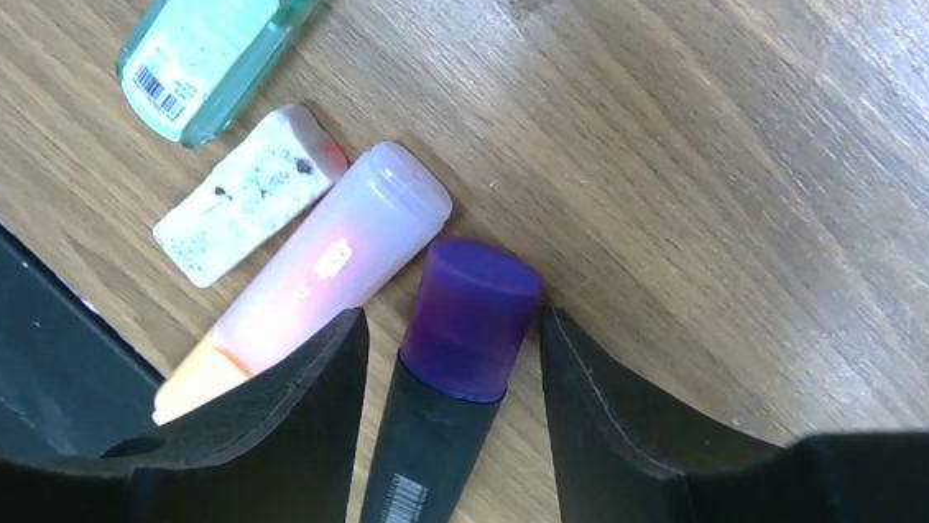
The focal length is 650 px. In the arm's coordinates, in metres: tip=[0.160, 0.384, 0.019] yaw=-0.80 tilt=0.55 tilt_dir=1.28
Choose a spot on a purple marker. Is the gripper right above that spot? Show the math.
Purple marker: pixel (477, 295)
Spot straight below the gripper: (453, 325)
Gap right in the picture ≈ 0.008 m
Gap up in the picture ≈ 0.012 m
Picture right, in the arm's axes = (cos(yaw), sin(yaw)) = (cos(-0.80), sin(-0.80)) = (0.697, -0.717)
Picture up, in the arm's axes = (-sin(yaw), cos(yaw)) = (0.717, 0.697)
Move = gap right × picture right + gap up × picture up = 0.008 × (0.697, -0.717) + 0.012 × (0.717, 0.697) = (0.014, 0.003) m
New position = tip + move = (0.160, 0.384) + (0.014, 0.003) = (0.174, 0.387) m
Distance to move = √(0.014² + 0.003²) = 0.014 m
Lined up (within 0.02 m)? 0.014 < 0.02, so yes
